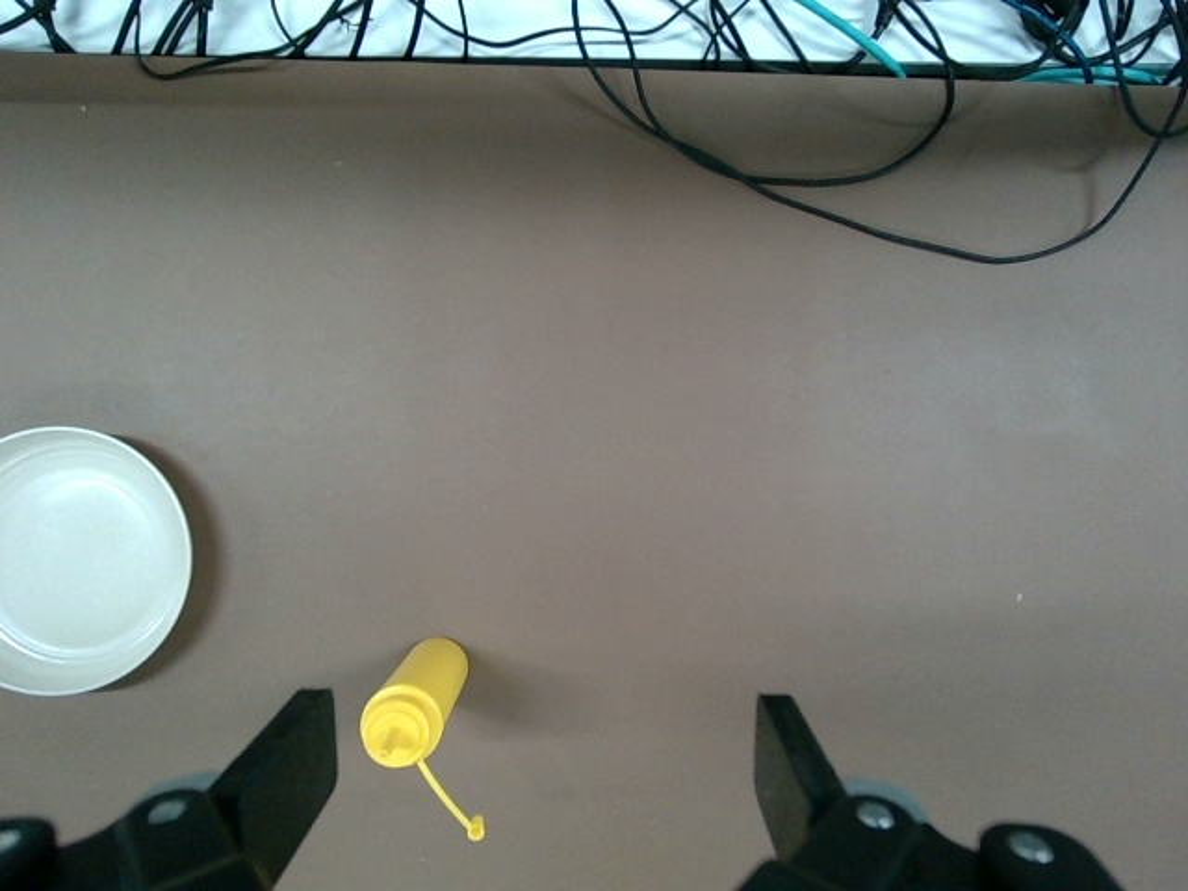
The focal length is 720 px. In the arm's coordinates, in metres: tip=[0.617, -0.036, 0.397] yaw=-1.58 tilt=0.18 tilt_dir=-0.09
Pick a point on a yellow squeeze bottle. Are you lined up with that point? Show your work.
Yellow squeeze bottle: pixel (405, 715)
Going straight down, the gripper lands at: (574, 558)
Error right in the image ≈ -0.097 m
Error up in the image ≈ -0.076 m
Image right, in the arm's axes = (cos(yaw), sin(yaw)) = (cos(-1.58), sin(-1.58)) = (-0.009, -1.000)
Image up, in the arm's axes = (-sin(yaw), cos(yaw)) = (1.000, -0.009)
Move = error right * image right + error up * image up = -0.097 * (-0.009, -1.000) + (-0.076) * (1.000, -0.009) = (-0.075, 0.098) m
Target = tip + move = (0.617, -0.036) + (-0.075, 0.098) = (0.542, 0.062) m
Distance to move = sqrt((-0.075)^2 + 0.098^2) = 0.123 m
Lined up (within 0.02 m)? 0.123 >= 0.02, so no
